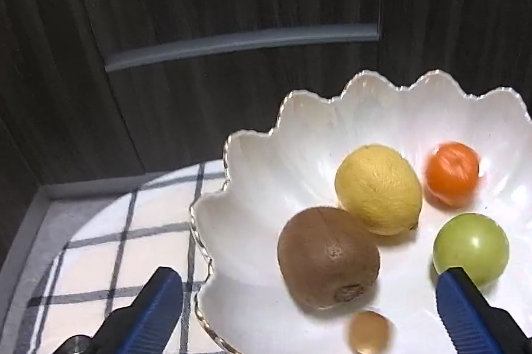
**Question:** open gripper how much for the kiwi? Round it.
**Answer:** about 5 cm

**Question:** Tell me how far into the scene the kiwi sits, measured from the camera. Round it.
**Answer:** about 19 cm

